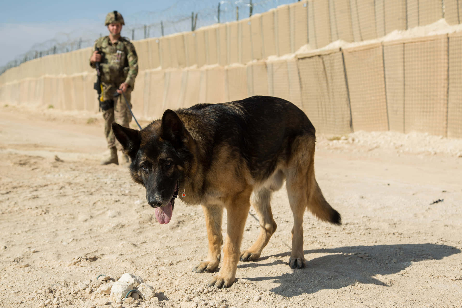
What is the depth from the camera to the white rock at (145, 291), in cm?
312.9
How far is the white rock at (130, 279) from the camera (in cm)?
322.3
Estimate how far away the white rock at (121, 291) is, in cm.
310.4
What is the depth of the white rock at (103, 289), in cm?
320.1
